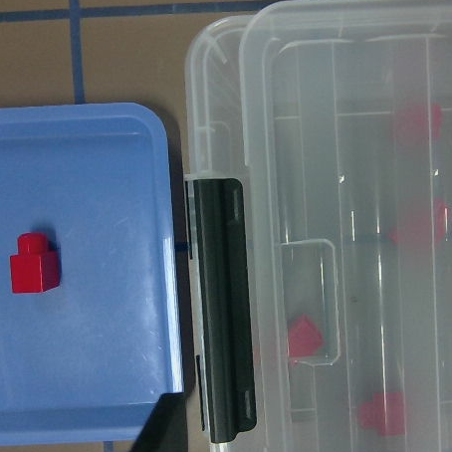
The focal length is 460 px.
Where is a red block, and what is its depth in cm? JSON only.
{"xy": [34, 265], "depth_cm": 44.2}
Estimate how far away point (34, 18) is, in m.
0.45
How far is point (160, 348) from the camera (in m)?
0.48
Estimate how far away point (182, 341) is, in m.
0.47
